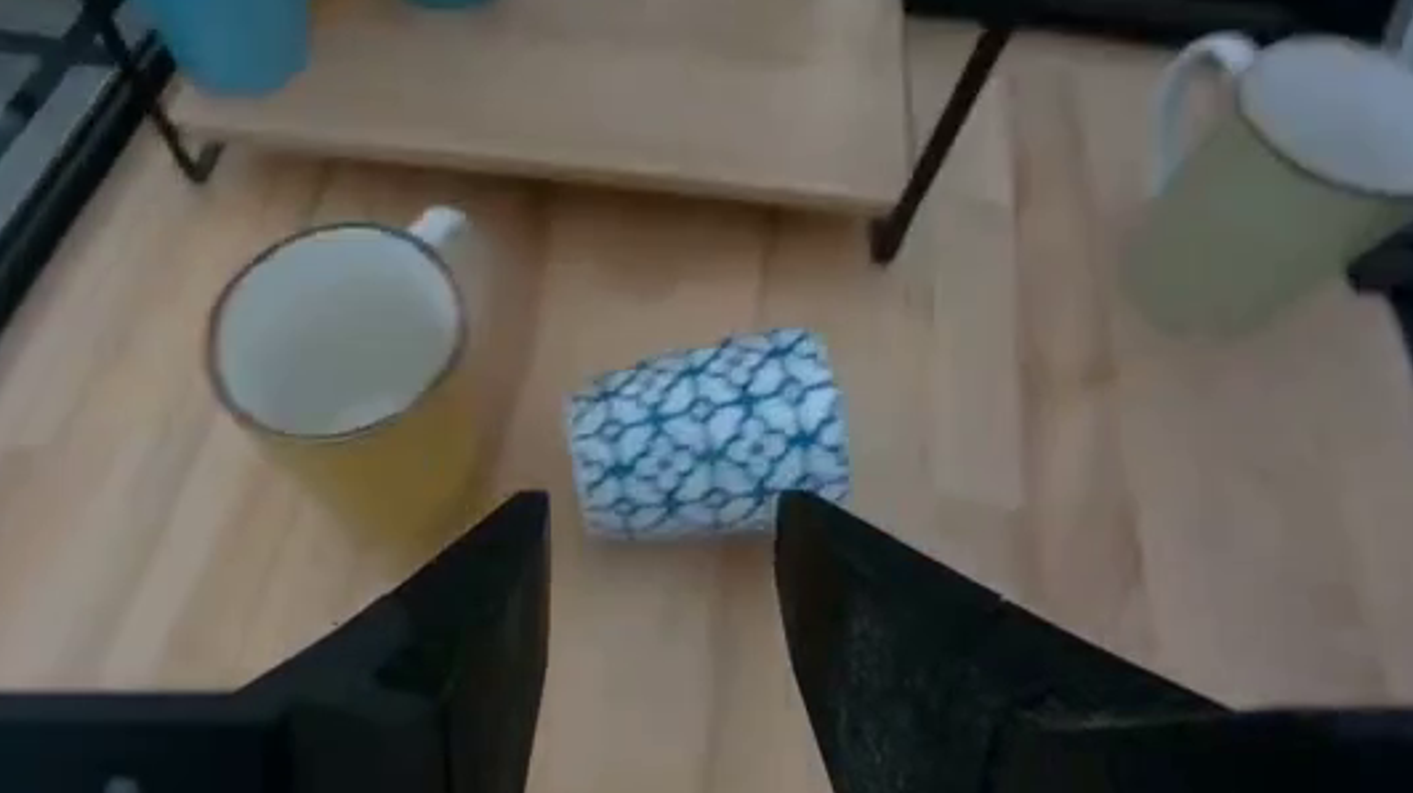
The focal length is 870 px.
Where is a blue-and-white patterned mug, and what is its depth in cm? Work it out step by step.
Location: (706, 435)
Edge pixels: (572, 469), (843, 415)
Size in the image = √((843 - 572)² + (469 - 415)²) = 276 px
Real size ≈ 10.7 cm
Distance = focal length · real size / size in the image = 870 · 10.7 / 276 = 33.7 cm
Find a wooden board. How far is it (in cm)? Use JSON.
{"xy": [621, 75], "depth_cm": 48.6}
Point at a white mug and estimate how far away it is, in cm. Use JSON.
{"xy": [1273, 163], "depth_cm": 36.2}
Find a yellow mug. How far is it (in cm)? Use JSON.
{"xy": [341, 360], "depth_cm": 31.6}
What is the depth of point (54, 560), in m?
0.38
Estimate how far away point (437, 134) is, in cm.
46.1
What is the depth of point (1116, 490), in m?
0.40
